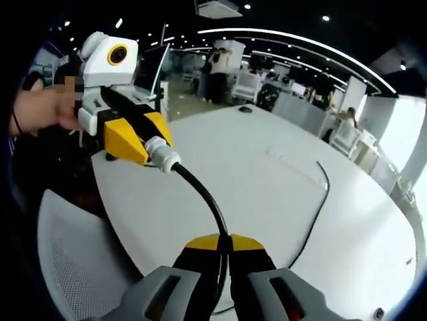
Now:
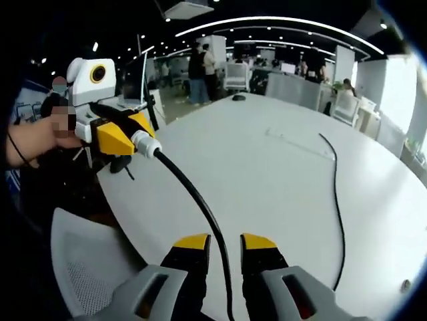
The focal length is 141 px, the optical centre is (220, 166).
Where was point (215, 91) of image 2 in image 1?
[221, 96]
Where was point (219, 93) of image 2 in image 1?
[226, 98]
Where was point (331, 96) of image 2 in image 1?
[334, 124]
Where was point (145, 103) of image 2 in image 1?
[155, 95]
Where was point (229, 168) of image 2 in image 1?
[226, 180]
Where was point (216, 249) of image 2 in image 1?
hidden
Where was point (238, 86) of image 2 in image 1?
[246, 96]
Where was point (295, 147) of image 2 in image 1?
[291, 171]
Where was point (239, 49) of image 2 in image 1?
[255, 60]
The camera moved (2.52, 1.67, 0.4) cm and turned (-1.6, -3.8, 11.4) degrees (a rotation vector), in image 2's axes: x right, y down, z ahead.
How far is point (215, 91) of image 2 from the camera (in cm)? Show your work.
Same point in image 1: (221, 96)
Lens distortion: too large to triangulate
Depth by eye ~ 326.0 cm
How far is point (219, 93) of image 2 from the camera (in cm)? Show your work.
Same point in image 1: (226, 98)
Lens distortion: too large to triangulate
Depth by eye ~ 328.1 cm
